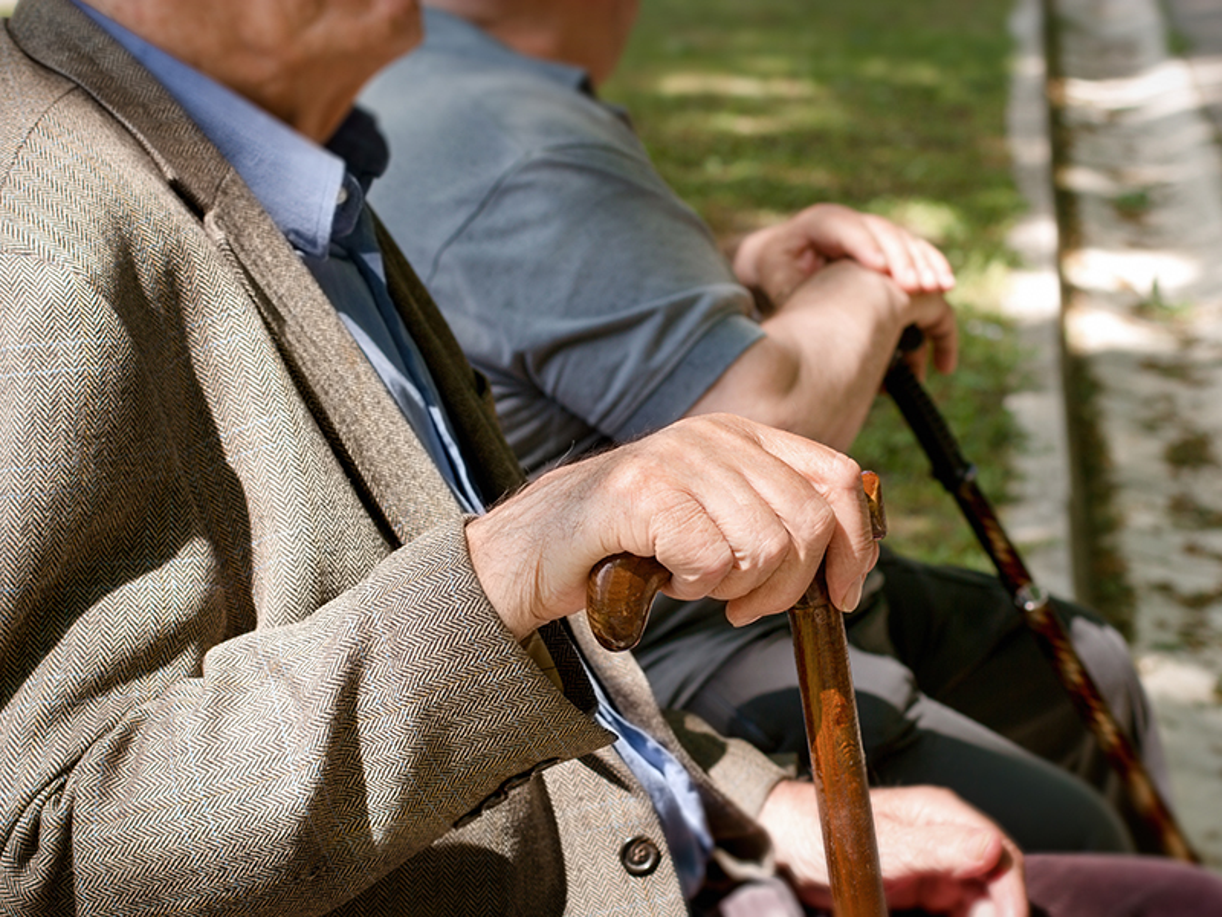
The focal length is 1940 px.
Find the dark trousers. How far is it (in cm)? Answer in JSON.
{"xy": [961, 705], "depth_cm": 124.2}
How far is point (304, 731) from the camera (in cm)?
79.4
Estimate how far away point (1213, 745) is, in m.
1.512
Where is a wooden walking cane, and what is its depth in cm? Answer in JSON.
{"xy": [1031, 601], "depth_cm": 118.7}
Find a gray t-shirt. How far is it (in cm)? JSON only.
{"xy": [558, 272], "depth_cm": 110.8}
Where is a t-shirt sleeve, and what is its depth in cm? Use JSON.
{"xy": [596, 291], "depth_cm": 109.9}
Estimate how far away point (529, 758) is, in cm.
81.9
